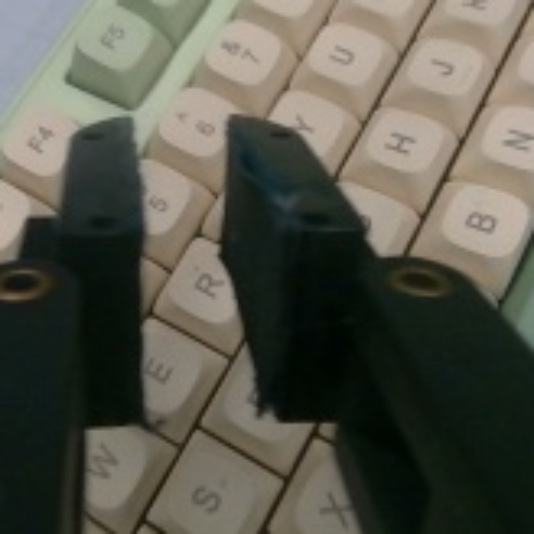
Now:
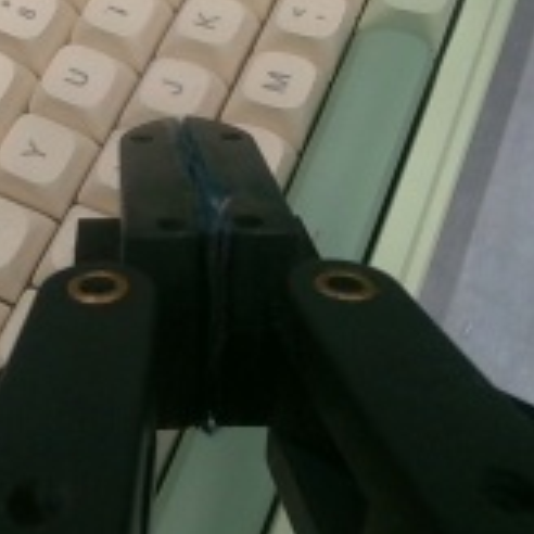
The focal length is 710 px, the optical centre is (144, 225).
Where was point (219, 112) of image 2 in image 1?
[486, 95]
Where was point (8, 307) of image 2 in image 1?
hidden
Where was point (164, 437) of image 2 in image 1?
hidden
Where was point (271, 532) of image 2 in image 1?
out of view
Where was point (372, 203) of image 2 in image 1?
out of view
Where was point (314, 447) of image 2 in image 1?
on the gripper
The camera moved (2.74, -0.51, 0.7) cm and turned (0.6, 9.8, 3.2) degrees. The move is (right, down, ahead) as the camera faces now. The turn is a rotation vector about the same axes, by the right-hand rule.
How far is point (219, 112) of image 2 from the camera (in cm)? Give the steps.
Same point in image 1: (486, 95)
Lens distortion: small
Without the rotation = (486, 95) rotated by (-0.6, -9.8, -3.2) degrees = (339, 96)
Disparity in x = 339 - 219 = 120 px
Pixels from centre = 339 - 144 = 195 px
Depth = (focal length × move right - pixels from centre × move ahead) / disparity = (710 × 2.74 - 195 × 0.7) / 120 = (1945.4 - 136.5) / 120 = 1808.9 / 120 = 15.1 cm
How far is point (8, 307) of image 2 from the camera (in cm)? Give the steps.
Same point in image 1: hidden, so can't triangulate
Depth by eye ≈ 13.1 cm
